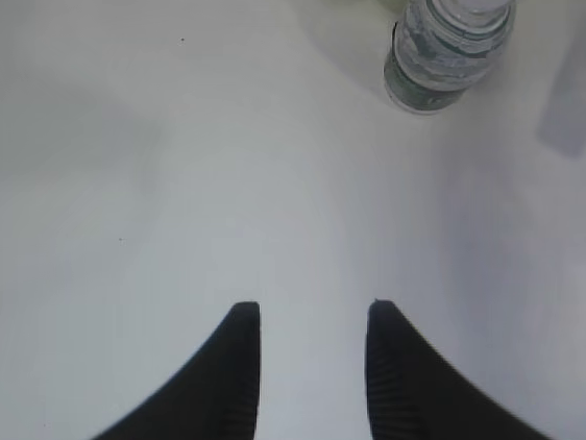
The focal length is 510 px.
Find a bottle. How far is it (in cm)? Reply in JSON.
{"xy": [454, 28], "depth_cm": 24.8}
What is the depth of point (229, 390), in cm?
8.3
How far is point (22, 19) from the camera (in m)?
0.414
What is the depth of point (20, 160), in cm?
41.2
